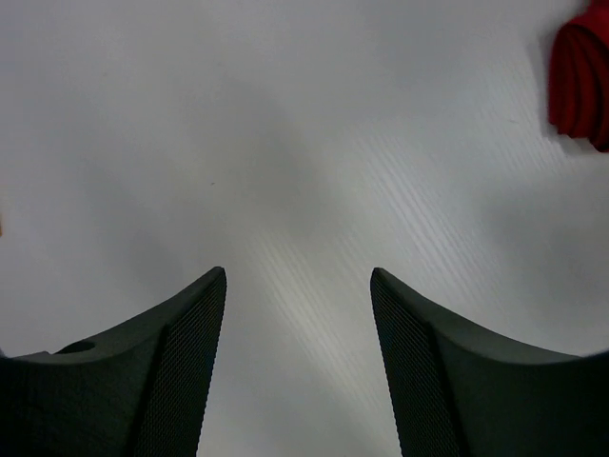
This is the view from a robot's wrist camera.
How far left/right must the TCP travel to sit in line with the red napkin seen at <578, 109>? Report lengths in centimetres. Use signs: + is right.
17
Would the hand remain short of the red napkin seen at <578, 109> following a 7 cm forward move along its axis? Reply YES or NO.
YES
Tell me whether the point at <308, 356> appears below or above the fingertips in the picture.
below
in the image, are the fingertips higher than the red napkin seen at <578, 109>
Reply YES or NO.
NO
